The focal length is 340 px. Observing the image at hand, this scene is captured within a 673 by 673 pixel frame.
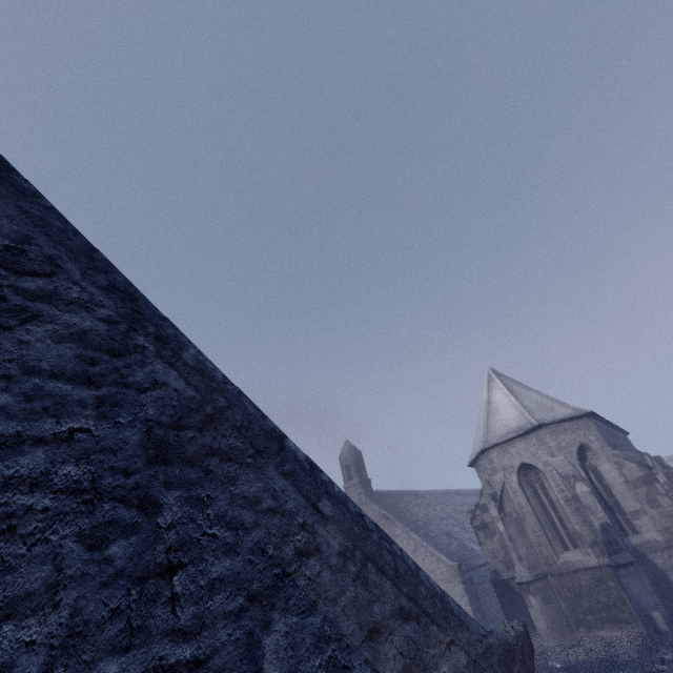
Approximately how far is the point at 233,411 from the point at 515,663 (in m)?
2.50

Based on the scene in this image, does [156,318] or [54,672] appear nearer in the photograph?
[54,672]

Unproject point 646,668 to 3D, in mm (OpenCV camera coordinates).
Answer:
(8031, 8604, 8727)

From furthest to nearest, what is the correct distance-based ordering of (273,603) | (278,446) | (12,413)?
1. (278,446)
2. (273,603)
3. (12,413)

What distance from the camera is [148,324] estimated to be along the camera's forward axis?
1964 mm

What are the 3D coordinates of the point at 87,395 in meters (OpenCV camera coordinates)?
(-1.14, 0.27, 1.54)

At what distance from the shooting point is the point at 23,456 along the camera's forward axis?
1284mm

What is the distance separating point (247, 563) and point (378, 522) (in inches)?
1000

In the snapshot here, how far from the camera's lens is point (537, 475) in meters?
15.3

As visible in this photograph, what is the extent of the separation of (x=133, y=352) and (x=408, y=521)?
26.4m

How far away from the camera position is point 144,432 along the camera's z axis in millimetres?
1602

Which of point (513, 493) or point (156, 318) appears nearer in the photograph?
point (156, 318)

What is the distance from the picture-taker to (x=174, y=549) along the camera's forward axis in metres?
1.41

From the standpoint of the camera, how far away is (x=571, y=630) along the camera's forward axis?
12.6m

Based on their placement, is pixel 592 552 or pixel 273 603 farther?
pixel 592 552

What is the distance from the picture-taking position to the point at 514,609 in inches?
603

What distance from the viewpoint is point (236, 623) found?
140cm

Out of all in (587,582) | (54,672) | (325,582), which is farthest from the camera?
(587,582)

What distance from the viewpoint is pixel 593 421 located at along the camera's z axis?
52.4 feet

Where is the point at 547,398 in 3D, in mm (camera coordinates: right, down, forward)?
(10926, 3188, 17438)

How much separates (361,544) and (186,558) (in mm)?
1013

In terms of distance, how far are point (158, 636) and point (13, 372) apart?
47.1 inches

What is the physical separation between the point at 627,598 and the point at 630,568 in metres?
1.35
